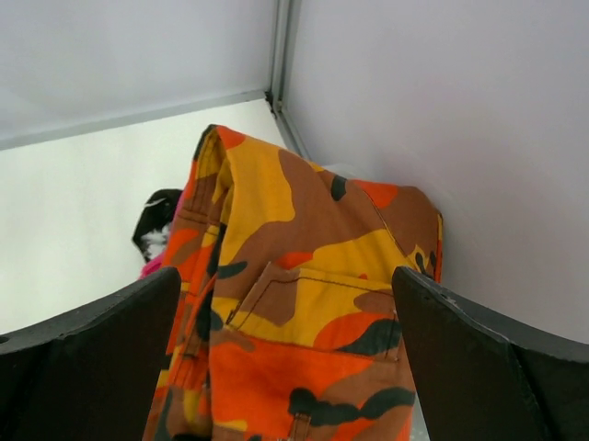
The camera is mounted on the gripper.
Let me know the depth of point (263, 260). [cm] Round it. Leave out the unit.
25
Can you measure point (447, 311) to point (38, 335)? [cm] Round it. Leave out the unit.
10
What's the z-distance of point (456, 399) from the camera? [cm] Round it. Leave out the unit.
9
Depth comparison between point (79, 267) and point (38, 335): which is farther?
point (79, 267)
